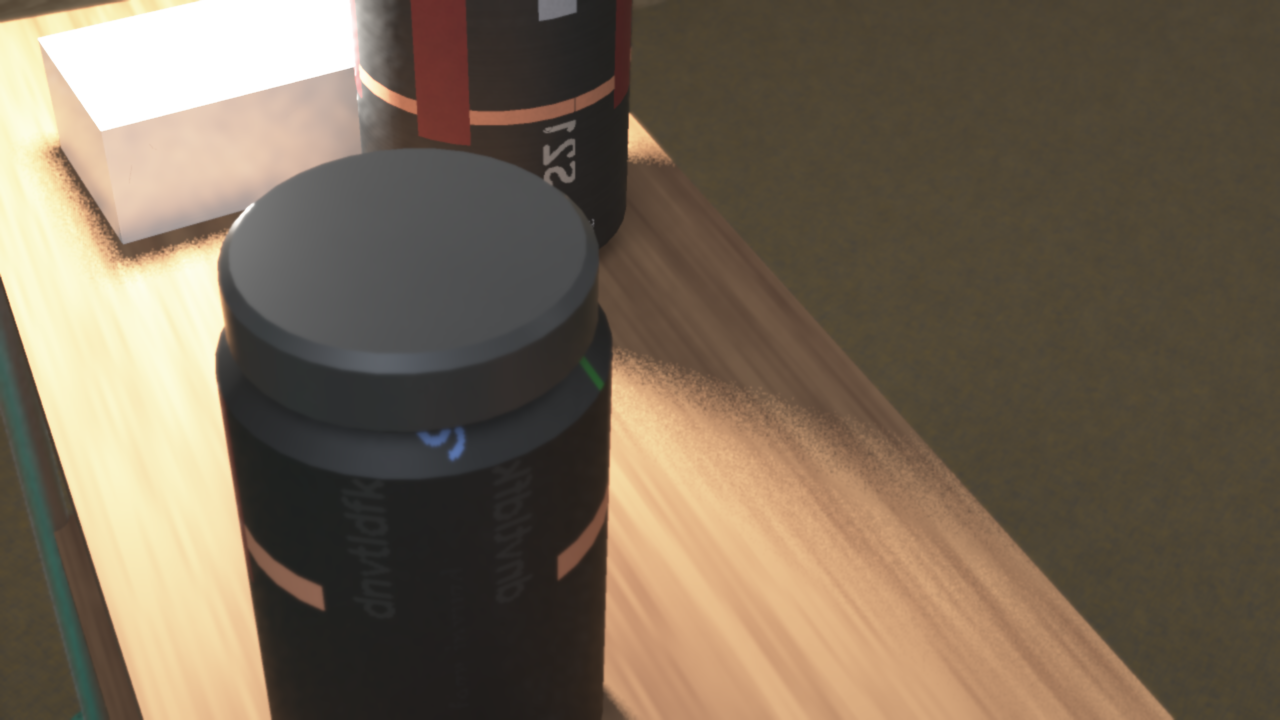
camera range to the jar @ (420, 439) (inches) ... 9.9
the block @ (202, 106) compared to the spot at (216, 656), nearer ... spot at (216, 656)
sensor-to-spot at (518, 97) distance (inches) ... 16.0
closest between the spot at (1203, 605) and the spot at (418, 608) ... spot at (418, 608)
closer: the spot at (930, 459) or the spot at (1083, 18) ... spot at (930, 459)
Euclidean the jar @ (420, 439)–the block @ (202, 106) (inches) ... 8.8
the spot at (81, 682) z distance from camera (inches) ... 28.5
